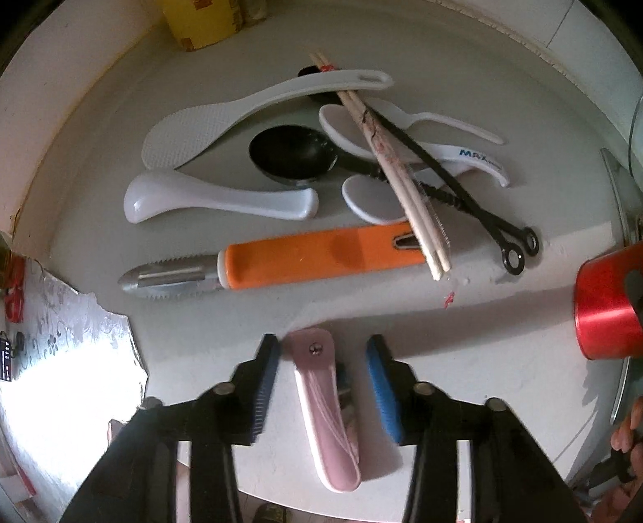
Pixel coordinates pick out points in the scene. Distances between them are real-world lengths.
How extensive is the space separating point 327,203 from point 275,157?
33 millimetres

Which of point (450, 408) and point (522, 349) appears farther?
point (522, 349)

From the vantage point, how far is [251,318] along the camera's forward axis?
106 mm

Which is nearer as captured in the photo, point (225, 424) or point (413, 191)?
point (225, 424)

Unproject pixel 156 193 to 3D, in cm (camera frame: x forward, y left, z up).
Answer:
(10.4, 8.2, 3.5)

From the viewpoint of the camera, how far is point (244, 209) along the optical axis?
0.112m

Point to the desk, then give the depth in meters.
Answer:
(467, 307), 0.105 meters

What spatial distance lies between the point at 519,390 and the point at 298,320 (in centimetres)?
12.6

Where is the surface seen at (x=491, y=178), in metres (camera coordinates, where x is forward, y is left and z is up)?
(0.122, -0.102, 0.051)

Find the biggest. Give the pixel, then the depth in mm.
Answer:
[315,257], 100 mm

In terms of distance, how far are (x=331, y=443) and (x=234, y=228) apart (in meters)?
0.107

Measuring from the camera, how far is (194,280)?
0.347 ft

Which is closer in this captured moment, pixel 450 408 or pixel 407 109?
pixel 450 408

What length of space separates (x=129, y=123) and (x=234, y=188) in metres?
0.144

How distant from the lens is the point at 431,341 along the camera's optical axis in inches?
4.01

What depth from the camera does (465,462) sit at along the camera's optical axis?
0.089 metres

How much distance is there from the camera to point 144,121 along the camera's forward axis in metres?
0.142

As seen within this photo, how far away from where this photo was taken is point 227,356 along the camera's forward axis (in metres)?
0.102

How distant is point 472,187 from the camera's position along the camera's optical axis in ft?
0.397
